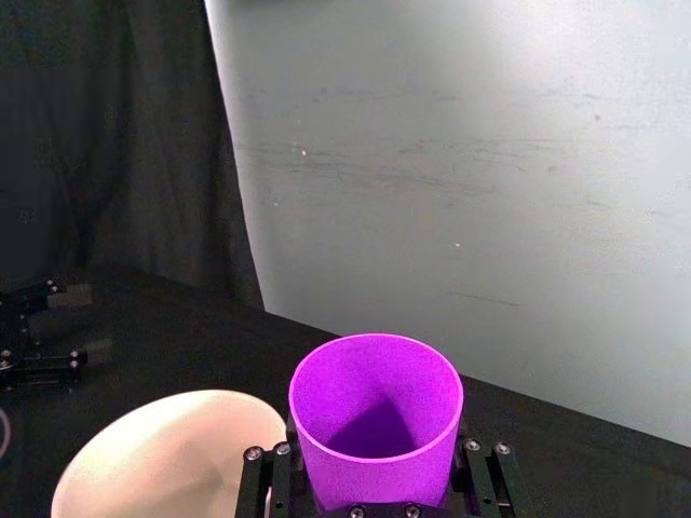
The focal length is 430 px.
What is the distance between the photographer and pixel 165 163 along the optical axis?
847 millimetres

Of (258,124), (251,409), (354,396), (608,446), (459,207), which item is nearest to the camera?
(354,396)

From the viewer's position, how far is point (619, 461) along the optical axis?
34.1 centimetres

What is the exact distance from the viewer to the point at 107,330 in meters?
0.566

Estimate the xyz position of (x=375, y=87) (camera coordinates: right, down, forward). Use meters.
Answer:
(0.052, -0.292, 0.721)

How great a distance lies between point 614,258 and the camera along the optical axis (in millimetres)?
602

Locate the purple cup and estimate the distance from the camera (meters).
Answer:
(377, 414), 0.162 meters

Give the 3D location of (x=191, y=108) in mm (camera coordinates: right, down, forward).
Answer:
(-298, -295, 823)

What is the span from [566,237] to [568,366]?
0.218 m

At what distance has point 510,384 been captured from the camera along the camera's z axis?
2.480 feet

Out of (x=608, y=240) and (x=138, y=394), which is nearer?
(x=138, y=394)

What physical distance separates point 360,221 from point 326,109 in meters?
0.217

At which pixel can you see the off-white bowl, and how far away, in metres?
(163, 454), 0.305 metres

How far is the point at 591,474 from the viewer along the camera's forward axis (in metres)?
0.332

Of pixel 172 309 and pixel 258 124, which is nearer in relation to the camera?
pixel 172 309

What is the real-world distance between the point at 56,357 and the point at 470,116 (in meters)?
0.605

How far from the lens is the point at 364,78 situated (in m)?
0.726

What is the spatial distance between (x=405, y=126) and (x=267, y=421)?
55.6 centimetres

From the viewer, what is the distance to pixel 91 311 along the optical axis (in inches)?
24.39
